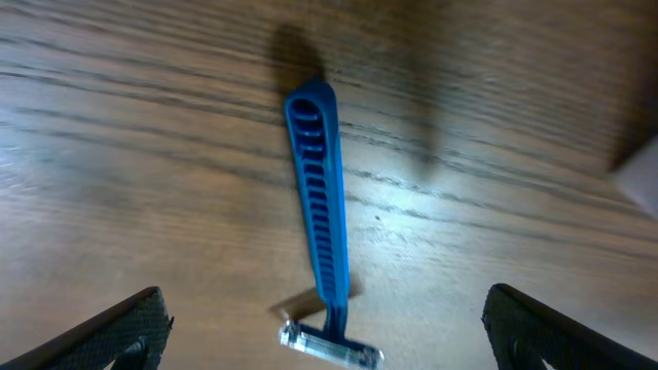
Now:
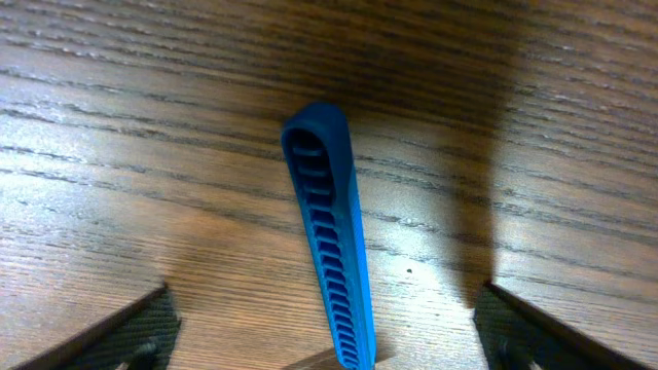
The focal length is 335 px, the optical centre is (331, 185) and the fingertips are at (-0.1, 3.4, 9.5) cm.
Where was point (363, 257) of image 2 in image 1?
[343, 206]
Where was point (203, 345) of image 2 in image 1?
[198, 291]
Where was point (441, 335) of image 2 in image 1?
[401, 273]
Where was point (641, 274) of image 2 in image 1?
[548, 218]
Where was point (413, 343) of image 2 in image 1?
[379, 281]
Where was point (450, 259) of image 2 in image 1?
[409, 207]
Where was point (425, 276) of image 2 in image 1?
[389, 222]
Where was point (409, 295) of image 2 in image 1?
[377, 239]
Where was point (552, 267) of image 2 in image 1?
[486, 214]
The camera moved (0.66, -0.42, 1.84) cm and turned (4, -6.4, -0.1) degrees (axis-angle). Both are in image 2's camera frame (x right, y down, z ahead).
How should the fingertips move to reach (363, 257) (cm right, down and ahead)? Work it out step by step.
In image 1: (343, 206)
Lens distortion: small
With the camera's turn undone = (343, 206) rotated by (-4, 6.4, 0.1) degrees = (381, 230)
Parallax in y = 230 - 257 = -27 px
Pixels from centre = 230 - 185 = 45 px
Depth = (focal length × move down - pixels from centre × move ahead) / parallax = (335 × (-0.42) - 45 × 1.84) / (-27) = (-140.7 - 82.8) / (-27) = -223.5 / (-27) = 8.3 cm
Right of the camera = (x - centre x) × depth / focal length = (363 - 331) × 8.3 / 335 = 0.8 cm
Down from the camera = (y - centre y) × depth / focal length = (257 - 185) × 8.3 / 335 = 1.8 cm
Offset = (right, down, depth) - fingertips = (0.8, 1.8, 8.3) - (-0.1, 3.4, 9.5) = (0.9, -1.6, -1.2) cm
Is that point where the fingertips would close? no
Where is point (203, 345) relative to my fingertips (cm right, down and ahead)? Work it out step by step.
In image 1: (198, 291)
Lens distortion: small
With the camera's turn undone = (198, 291) rotated by (-4, 6.4, 0.1) degrees = (237, 313)
Parallax in x = 237 - 203 = 34 px
Pixels from centre = 237 - 331 = -94 px
Depth = (focal length × move right - pixels from centre × move ahead) / parallax = (335 × 0.66 - (-94) × 1.84) / 34 = (221.1 - (-172.96)) / 34 = 394.06 / 34 = 11.6 cm
Right of the camera = (x - centre x) × depth / focal length = (203 - 331) × 11.6 / 335 = -4.4 cm
Down from the camera = (y - centre y) × depth / focal length = (345 - 185) × 11.6 / 335 = 5.5 cm
Offset = (right, down, depth) - fingertips = (-4.4, 5.5, 11.6) - (-0.1, 3.4, 9.5) = (-4.3, 2.1, 2.1) cm
Is that point where the fingertips would close? no
